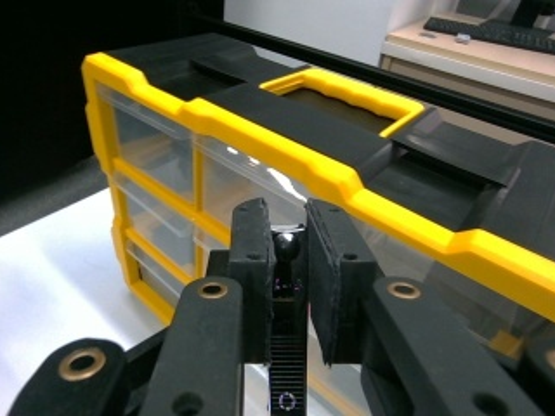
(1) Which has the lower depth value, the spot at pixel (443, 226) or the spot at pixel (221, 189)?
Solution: the spot at pixel (443, 226)
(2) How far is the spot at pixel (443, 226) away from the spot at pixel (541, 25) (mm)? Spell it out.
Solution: one thousand seven hundred ninety-four millimetres
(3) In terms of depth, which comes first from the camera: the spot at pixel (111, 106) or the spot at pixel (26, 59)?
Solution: the spot at pixel (111, 106)
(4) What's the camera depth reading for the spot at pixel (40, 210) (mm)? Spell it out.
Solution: one thousand four hundred nineteen millimetres
